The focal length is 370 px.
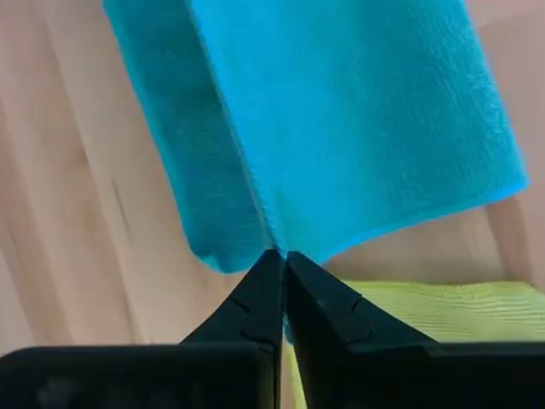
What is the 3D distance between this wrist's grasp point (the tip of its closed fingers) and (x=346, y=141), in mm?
65

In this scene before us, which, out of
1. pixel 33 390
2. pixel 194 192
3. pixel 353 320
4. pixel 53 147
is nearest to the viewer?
pixel 33 390

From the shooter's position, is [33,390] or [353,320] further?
[353,320]

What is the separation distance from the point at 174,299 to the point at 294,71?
0.410ft

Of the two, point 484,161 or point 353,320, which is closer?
point 353,320

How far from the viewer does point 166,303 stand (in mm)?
190

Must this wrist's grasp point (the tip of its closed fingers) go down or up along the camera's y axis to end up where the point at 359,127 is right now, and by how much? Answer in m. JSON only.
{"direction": "up", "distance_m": 0.049}

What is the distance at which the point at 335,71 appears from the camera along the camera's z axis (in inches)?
5.95

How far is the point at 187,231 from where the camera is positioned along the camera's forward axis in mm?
175

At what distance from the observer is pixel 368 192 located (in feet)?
0.500

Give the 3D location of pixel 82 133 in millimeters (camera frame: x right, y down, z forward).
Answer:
(-100, -37, 190)

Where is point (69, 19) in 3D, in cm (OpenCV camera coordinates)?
(-10.5, -9.5, 18.5)

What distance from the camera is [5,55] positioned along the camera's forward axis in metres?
0.194

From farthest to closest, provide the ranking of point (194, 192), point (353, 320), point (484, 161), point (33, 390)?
point (194, 192)
point (484, 161)
point (353, 320)
point (33, 390)

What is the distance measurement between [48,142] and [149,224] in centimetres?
7.3

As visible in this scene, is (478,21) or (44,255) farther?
(44,255)

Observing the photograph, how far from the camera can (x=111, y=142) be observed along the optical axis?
0.187 m

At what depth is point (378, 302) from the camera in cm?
15.8

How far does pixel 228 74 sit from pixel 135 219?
9.0cm

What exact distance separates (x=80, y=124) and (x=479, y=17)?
191mm

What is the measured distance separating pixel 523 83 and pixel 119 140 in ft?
0.597

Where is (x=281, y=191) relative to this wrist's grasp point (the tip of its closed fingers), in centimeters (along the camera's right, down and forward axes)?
(-0.3, -2.3, 3.9)

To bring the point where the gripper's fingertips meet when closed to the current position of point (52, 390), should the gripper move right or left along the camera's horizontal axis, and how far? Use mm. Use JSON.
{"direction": "left", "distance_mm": 28}

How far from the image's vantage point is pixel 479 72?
0.459ft

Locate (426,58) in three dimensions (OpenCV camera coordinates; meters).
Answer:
(0.059, -0.056, 0.143)

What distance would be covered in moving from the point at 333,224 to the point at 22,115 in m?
0.178

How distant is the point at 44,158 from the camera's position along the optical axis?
196mm
